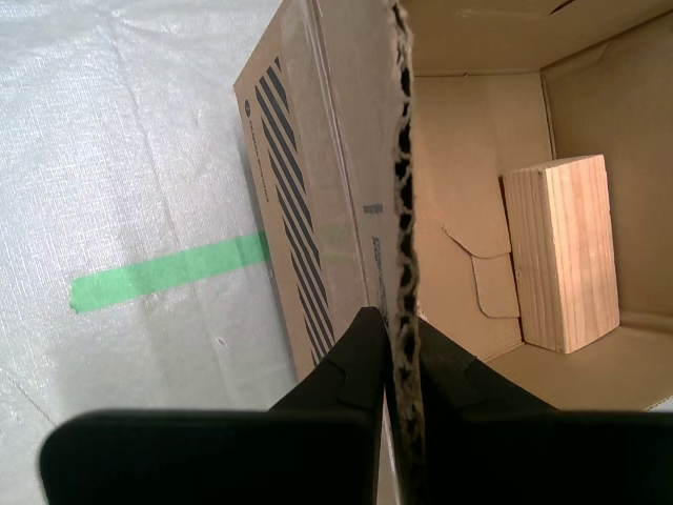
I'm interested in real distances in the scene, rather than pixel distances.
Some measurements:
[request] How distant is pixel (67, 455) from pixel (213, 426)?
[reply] 1.3 cm
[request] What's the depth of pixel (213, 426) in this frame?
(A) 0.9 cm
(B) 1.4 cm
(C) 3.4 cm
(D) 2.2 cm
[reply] C
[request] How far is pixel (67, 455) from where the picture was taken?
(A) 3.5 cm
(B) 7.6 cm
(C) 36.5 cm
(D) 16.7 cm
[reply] A
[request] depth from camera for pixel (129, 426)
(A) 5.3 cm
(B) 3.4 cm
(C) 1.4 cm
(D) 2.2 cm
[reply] B
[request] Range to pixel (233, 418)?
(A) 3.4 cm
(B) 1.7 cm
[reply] A
